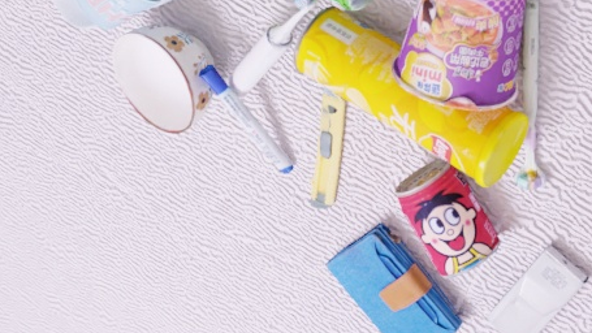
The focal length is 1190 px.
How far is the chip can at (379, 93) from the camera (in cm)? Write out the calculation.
Edge pixels: (303, 36), (516, 158)
Actual size across the view ≈ 21.6 cm
Size in pixels = √((516 - 303)² + (158 - 36)²) = 245 px
Distance = focal length · actual size / size in pixels = 1190 · 21.6 / 245 = 104.9 cm
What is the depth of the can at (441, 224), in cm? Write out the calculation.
Edge pixels: (419, 168), (476, 265)
Actual size across the view ≈ 10.4 cm
Size in pixels = √((476 - 419)² + (265 - 168)²) = 113 px
Distance = focal length · actual size / size in pixels = 1190 · 10.4 / 113 = 109.5 cm
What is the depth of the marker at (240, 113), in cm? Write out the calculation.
Edge pixels: (203, 67), (290, 172)
Actual size across the view ≈ 13.6 cm
Size in pixels = √((290 - 203)² + (172 - 67)²) = 136 px
Distance = focal length · actual size / size in pixels = 1190 · 13.6 / 136 = 119.0 cm
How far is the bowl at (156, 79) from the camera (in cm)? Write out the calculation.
Edge pixels: (163, 26), (163, 131)
Actual size across the view ≈ 10.6 cm
Size in pixels = 131 - 26 = 105 px
Distance = focal length · actual size / size in pixels = 1190 · 10.6 / 105 = 120.1 cm
